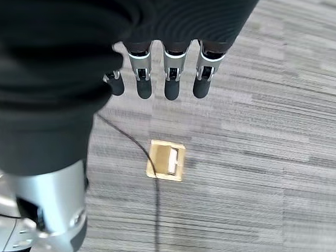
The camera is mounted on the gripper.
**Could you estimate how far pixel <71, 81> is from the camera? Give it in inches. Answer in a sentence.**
The depth of pixel <71, 81> is 3.6 inches.

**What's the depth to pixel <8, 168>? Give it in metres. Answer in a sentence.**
Seen from the camera, pixel <8, 168> lies at a depth of 0.127 metres.

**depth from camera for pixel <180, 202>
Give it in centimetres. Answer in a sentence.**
The camera is separated from pixel <180, 202> by 59.0 centimetres.

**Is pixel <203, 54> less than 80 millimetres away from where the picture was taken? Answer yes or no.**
No

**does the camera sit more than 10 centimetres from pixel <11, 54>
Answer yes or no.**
No

